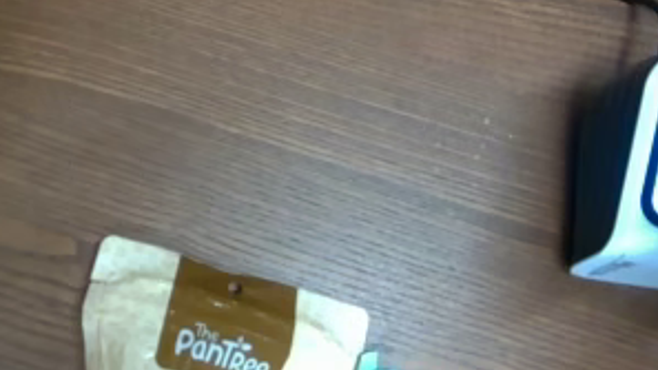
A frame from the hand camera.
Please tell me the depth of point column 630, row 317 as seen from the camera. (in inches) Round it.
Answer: 18 inches
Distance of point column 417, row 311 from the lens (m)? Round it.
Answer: 0.43 meters
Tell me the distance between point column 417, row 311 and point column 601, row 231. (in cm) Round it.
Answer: 11 centimeters
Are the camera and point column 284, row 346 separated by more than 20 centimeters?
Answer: Yes
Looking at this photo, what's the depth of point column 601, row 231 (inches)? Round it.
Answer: 16 inches
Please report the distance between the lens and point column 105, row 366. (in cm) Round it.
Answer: 36 centimeters
